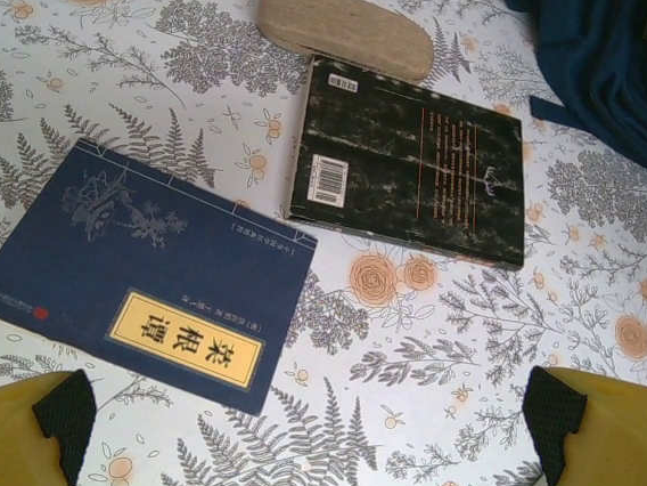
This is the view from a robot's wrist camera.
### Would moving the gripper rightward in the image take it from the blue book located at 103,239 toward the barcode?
Yes.

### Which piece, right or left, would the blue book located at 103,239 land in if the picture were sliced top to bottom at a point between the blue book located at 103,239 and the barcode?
Left.

